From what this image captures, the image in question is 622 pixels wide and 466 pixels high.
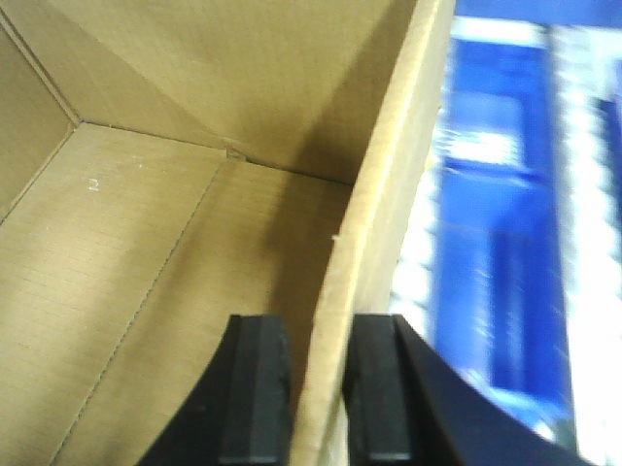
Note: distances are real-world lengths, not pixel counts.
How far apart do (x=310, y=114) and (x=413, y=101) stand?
0.559 ft

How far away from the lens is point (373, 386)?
0.091 m

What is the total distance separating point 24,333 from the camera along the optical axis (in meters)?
0.312

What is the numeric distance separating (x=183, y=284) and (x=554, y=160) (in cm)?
35.6

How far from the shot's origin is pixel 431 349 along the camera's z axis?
9.9 cm

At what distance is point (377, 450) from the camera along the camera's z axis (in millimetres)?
78

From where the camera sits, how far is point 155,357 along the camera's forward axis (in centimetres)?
29.6

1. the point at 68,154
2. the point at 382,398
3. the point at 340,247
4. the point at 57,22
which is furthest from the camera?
the point at 68,154

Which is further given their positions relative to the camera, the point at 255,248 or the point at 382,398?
the point at 255,248

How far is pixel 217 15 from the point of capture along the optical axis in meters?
0.257

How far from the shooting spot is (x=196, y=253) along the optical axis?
334mm

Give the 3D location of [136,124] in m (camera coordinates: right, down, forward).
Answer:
(-0.140, -0.074, 0.390)

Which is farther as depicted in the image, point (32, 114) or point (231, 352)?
point (32, 114)

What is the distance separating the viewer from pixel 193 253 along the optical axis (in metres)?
0.334

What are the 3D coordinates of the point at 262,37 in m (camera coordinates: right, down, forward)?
(-0.026, -0.097, 0.262)

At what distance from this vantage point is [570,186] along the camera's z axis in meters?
0.435

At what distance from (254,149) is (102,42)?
12.0 centimetres

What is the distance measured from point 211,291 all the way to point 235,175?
98mm

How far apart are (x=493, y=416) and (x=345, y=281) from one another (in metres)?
0.040

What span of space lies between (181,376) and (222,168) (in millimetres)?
159

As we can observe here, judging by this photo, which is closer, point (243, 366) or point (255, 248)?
point (243, 366)

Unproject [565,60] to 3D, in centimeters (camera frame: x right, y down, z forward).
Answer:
(27.5, -16.9, 52.7)

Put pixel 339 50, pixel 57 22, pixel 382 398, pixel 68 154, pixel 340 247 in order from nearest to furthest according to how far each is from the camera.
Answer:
pixel 382 398 < pixel 340 247 < pixel 339 50 < pixel 57 22 < pixel 68 154
